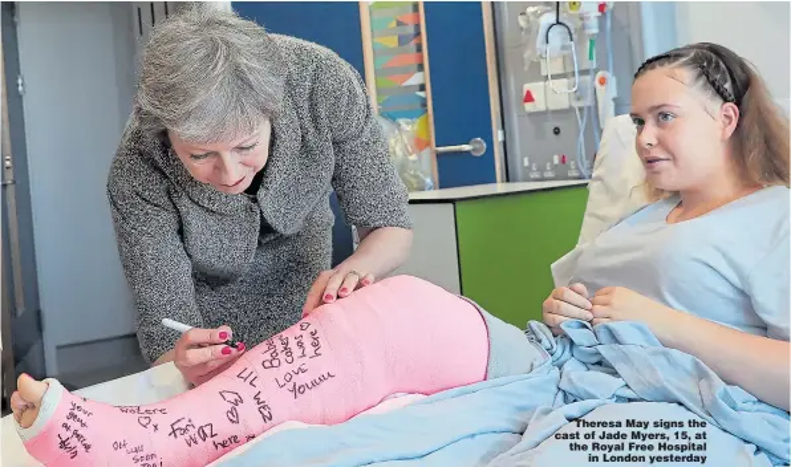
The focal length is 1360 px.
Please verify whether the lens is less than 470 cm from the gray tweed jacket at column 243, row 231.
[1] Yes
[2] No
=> 1
